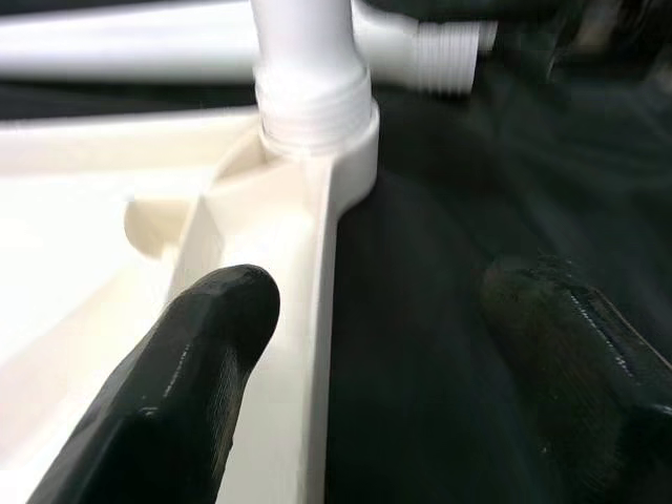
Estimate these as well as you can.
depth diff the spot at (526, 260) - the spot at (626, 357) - 3.0 centimeters
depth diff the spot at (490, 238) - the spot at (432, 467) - 6.0 centimeters
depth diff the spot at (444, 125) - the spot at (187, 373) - 18.5 centimeters
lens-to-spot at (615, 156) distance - 21.6 centimeters
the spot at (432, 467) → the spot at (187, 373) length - 9.6 centimeters
